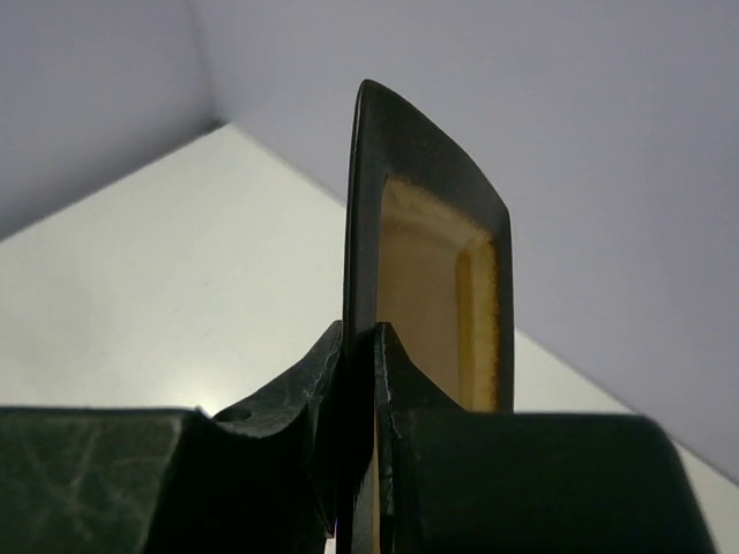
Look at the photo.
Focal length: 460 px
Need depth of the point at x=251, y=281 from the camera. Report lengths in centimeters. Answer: About 69.3 centimeters.
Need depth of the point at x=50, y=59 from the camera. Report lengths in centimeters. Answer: About 67.3 centimeters.
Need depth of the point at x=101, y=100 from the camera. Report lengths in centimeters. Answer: About 76.1 centimeters.
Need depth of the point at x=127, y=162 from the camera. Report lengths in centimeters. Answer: About 85.7 centimeters.
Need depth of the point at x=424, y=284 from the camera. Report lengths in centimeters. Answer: About 20.3 centimeters.
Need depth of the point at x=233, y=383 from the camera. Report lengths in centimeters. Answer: About 59.6 centimeters.
